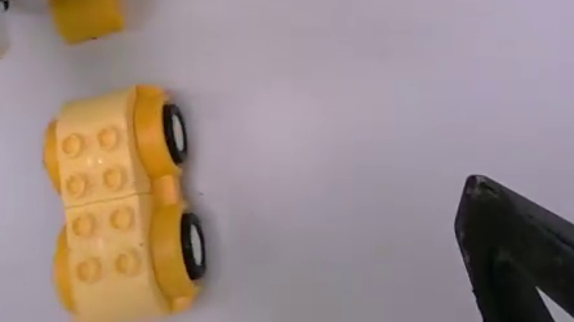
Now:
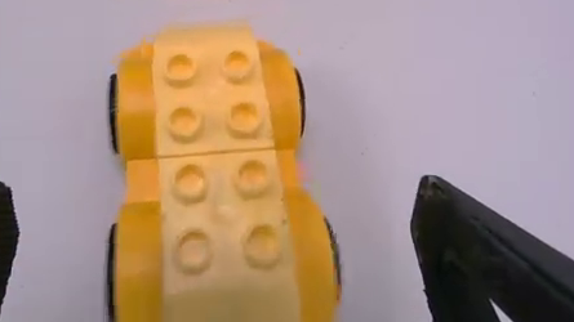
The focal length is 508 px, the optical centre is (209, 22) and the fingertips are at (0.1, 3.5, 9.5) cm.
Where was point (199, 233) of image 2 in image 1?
[89, 259]
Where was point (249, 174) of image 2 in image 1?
[119, 215]
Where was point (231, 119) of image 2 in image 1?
[104, 180]
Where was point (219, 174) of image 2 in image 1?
[101, 218]
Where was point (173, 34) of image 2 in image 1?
[69, 113]
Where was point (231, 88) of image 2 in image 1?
[105, 155]
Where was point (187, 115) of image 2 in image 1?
[78, 180]
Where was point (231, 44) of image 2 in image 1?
[104, 121]
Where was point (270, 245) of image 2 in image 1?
[132, 261]
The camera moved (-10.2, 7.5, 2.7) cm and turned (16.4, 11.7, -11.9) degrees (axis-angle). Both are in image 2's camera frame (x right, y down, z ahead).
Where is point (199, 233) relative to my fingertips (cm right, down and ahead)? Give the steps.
In image 1: (89, 259)
Lens distortion: small
Without the rotation = (89, 259) rotated by (-16.4, -11.7, 11.9) degrees = (-149, 451)
Parallax in x = -149 - 199 = -348 px
Pixels from centre = -149 - 209 = -358 px
Depth = (focal length * move right - pixels from centre * move ahead) / parallax = (508 * (-10.2) - (-358) * 2.7) / (-348) = (-5181.6 - (-966.6)) / (-348) = -4215 / (-348) = 12.1 cm
Right of the camera = (x - centre x) * depth / focal length = (199 - 209) * 12.1 / 508 = -0.2 cm
Down from the camera = (y - centre y) * depth / focal length = (233 - 22) * 12.1 / 508 = 5.0 cm
Offset = (right, down, depth) - fingertips = (-0.2, 5.0, 12.1) - (0.1, 3.5, 9.5) = (-0.3, 1.5, 2.6) cm
Would the fingertips close on that exact spot? no
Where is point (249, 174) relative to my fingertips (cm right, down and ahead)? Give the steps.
In image 1: (119, 215)
Lens distortion: small
Without the rotation = (119, 215) rotated by (-16.4, -11.7, 11.9) degrees = (-87, 388)
Parallax in x = -87 - 249 = -336 px
Pixels from centre = -87 - 209 = -296 px
Depth = (focal length * move right - pixels from centre * move ahead) / parallax = (508 * (-10.2) - (-296) * 2.7) / (-336) = (-5181.6 - (-799.2)) / (-336) = -4382.4 / (-336) = 13.0 cm
Right of the camera = (x - centre x) * depth / focal length = (249 - 209) * 13.0 / 508 = 1.0 cm
Down from the camera = (y - centre y) * depth / focal length = (174 - 22) * 13.0 / 508 = 3.9 cm
Offset = (right, down, depth) - fingertips = (1.0, 3.9, 13.0) - (0.1, 3.5, 9.5) = (0.9, 0.4, 3.5) cm
Would the fingertips close on that exact spot? no
